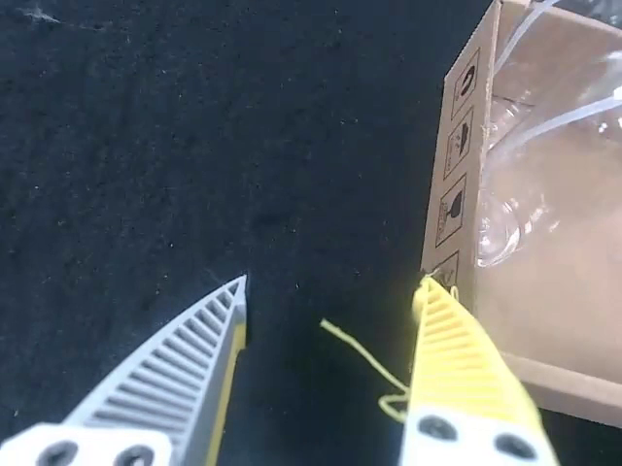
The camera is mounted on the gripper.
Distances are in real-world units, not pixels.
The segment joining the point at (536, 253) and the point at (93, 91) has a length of 213 mm.
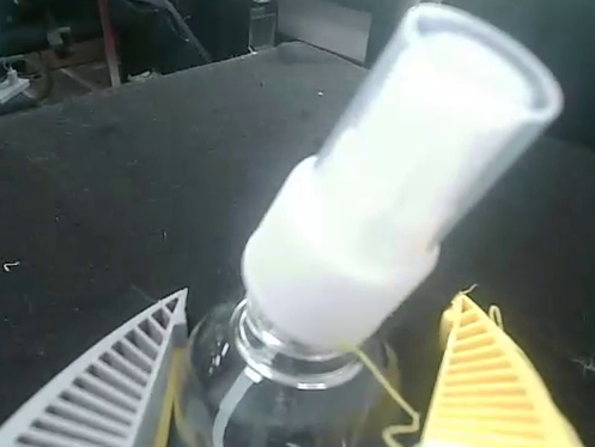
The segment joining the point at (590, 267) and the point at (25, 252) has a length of 259 mm.
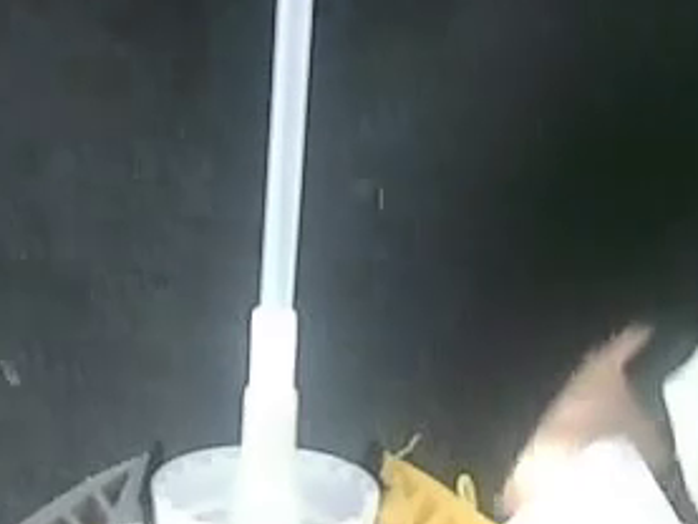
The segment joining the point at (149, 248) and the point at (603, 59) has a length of 78 mm.
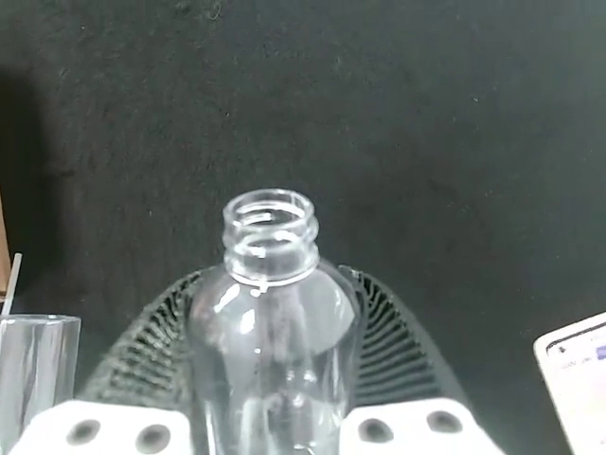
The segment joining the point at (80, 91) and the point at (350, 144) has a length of 167 mm.
